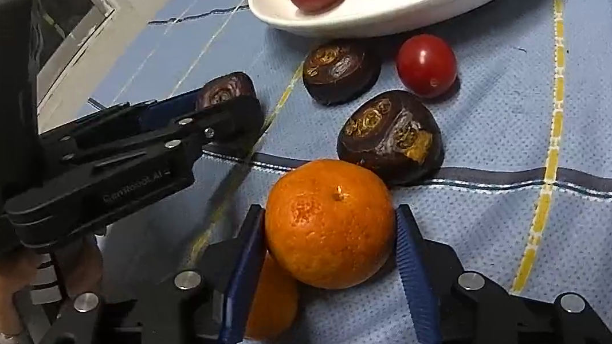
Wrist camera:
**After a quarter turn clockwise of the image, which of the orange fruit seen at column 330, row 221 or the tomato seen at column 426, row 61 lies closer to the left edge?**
The orange fruit.

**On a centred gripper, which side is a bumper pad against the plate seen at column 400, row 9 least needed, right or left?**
Left.

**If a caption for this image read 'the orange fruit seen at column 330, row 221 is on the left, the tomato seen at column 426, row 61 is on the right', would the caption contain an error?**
No.

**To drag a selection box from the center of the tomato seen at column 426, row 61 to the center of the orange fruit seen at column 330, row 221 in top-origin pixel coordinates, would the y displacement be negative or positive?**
Positive.

